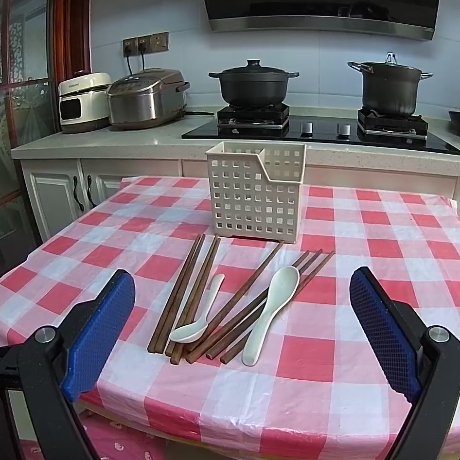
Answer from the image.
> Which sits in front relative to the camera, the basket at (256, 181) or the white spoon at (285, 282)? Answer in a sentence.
Of the basket at (256, 181) and the white spoon at (285, 282), nearest the camera position is the white spoon.
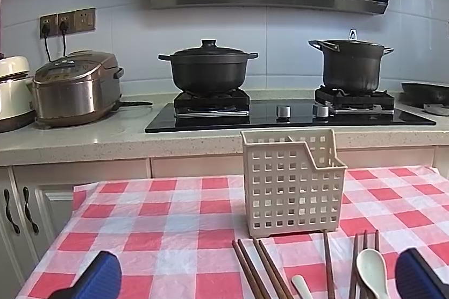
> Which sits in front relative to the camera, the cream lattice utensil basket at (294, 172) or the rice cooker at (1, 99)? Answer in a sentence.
Of the cream lattice utensil basket at (294, 172) and the rice cooker at (1, 99), nearest the camera position is the cream lattice utensil basket.
